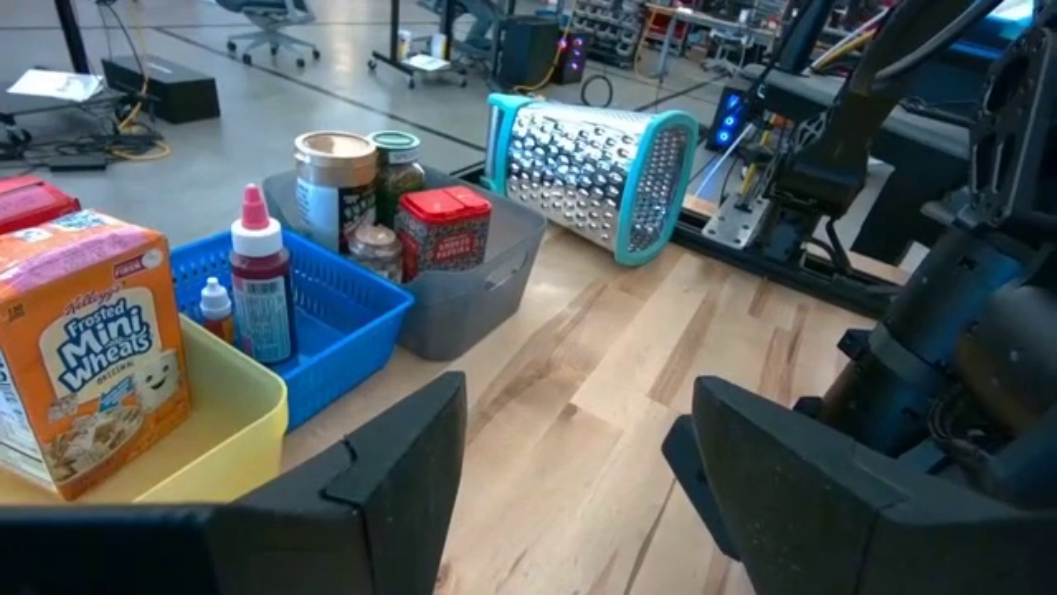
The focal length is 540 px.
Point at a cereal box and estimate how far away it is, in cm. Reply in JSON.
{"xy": [93, 380], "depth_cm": 24.4}
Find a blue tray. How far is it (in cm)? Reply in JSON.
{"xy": [350, 306], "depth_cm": 38.2}
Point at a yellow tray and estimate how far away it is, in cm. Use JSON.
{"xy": [210, 461], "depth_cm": 22.3}
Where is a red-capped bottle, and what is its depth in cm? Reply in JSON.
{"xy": [261, 288], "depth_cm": 32.5}
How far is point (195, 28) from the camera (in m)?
4.02
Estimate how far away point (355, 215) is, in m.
0.41
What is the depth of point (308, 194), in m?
0.40
